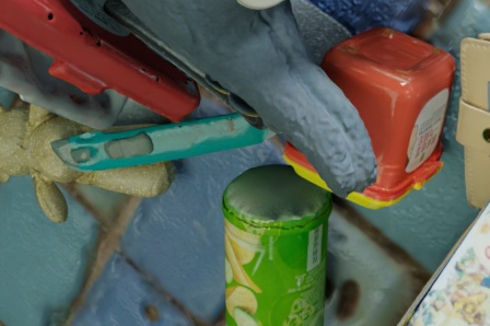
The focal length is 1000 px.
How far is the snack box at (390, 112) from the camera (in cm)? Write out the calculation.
Edge pixels: (420, 39), (349, 200)
Actual size ≈ 10.0 cm
Apparent size = √((420 − 349)² + (200 − 39)²) = 176 px
Distance from the camera = focal length × actual size ÷ apparent size = 1000 × 10.0 ÷ 176 = 56.8 cm
